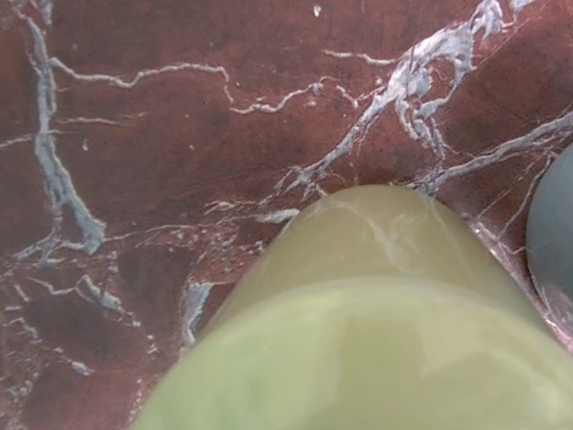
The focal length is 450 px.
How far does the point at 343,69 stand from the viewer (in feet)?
0.492

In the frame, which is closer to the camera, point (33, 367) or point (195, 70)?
point (195, 70)

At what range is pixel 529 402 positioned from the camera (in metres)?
0.056

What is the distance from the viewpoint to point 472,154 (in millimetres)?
147

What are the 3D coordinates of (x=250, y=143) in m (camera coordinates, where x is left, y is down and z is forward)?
(0.011, -0.024, 0.161)

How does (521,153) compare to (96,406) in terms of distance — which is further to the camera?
(96,406)

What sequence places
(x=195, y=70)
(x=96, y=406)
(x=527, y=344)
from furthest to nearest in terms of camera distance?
(x=96, y=406) > (x=195, y=70) > (x=527, y=344)

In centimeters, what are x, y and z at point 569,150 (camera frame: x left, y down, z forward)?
(-9.4, -2.0, 13.3)

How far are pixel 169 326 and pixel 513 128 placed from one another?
0.459ft

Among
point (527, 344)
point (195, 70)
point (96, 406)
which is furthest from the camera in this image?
point (96, 406)

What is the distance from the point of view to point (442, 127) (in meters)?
0.147

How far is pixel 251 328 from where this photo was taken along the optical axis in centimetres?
6.4

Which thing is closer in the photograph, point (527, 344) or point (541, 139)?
point (527, 344)

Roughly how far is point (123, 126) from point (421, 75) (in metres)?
0.105

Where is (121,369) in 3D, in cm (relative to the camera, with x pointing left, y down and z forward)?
(5.7, 5.2, 18.4)

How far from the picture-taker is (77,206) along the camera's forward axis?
17.6 cm

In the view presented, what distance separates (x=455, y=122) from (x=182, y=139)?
0.095 m

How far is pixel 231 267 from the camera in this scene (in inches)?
6.68

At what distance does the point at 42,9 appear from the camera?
166 mm

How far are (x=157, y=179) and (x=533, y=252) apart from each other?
13.3cm

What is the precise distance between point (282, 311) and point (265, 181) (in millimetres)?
102

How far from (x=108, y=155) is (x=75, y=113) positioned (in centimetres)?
1.7

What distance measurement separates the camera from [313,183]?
0.522 ft
